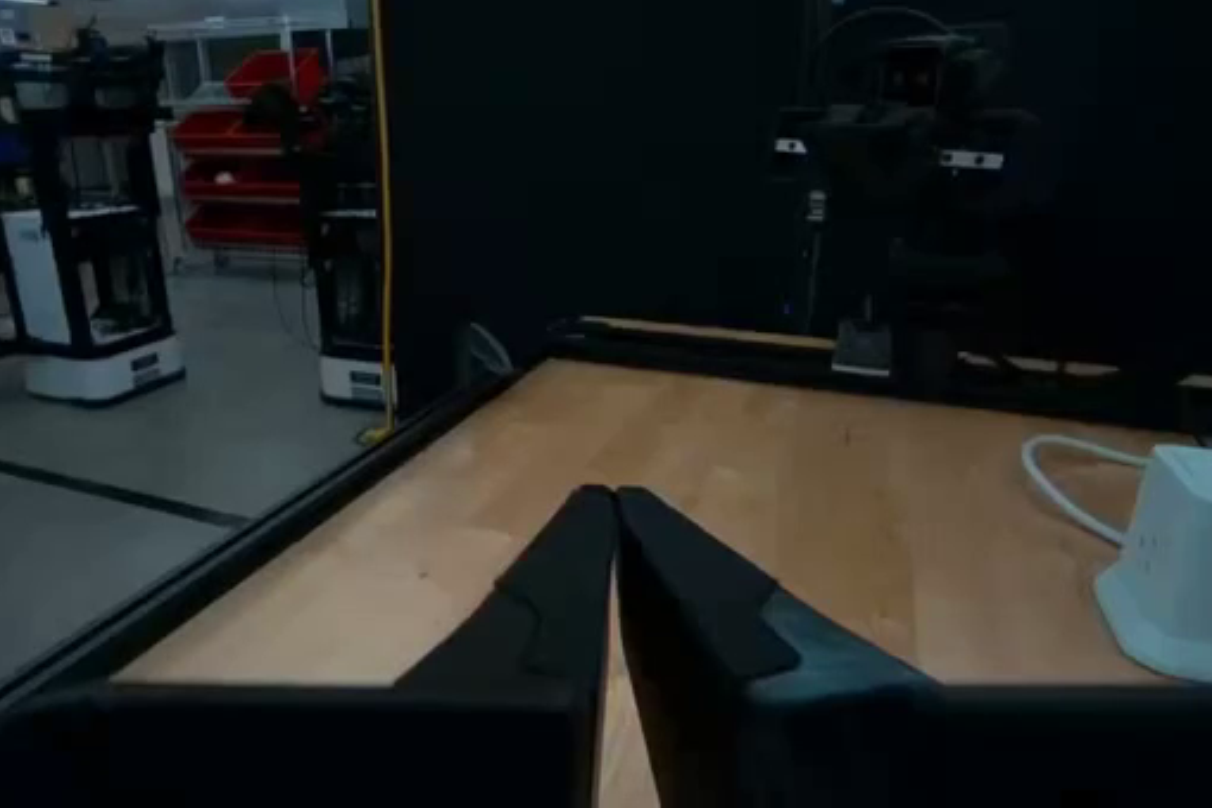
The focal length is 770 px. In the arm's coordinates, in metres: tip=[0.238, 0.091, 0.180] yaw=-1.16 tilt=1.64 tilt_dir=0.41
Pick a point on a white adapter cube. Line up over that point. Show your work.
White adapter cube: at (1189, 590)
Where the gripper would land: below the picture
Error right in the picture ≈ 0.289 m
Error up in the picture ≈ 0.208 m
Picture right, in the arm's axes = (cos(yaw), sin(yaw)) = (cos(-1.16), sin(-1.16)) = (0.399, -0.917)
Picture up, in the arm's axes = (-sin(yaw), cos(yaw)) = (0.917, 0.399)
Move = error right * picture right + error up * picture up = 0.289 * (0.399, -0.917) + 0.208 * (0.917, 0.399) = (0.306, -0.182) m
Goal = tip + move = (0.238, 0.091) + (0.306, -0.182) = (0.544, -0.091) m
Length of the move = sqrt(0.306^2 + (-0.182)^2) = 0.356 m
Already lined up (within 0.02 m)? 0.356 >= 0.02, so no
